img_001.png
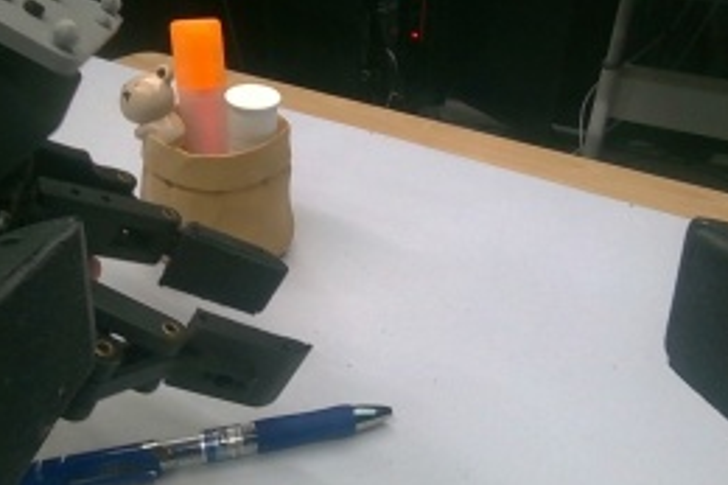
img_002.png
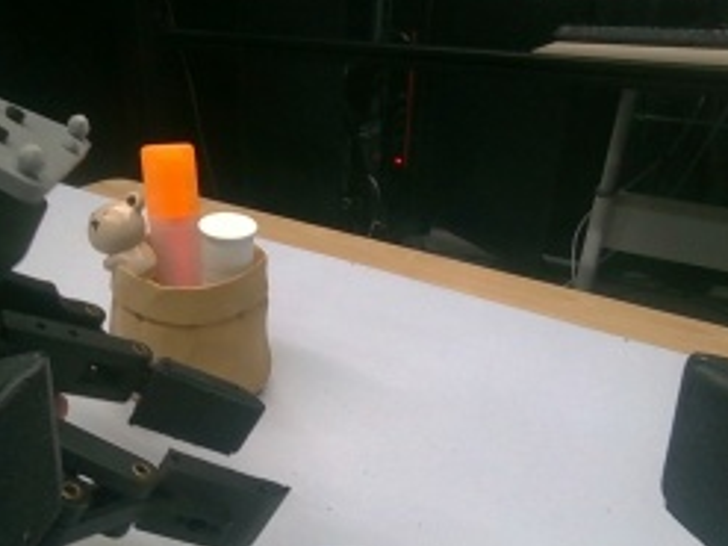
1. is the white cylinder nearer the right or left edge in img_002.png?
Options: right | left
left
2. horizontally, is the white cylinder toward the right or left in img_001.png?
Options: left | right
left
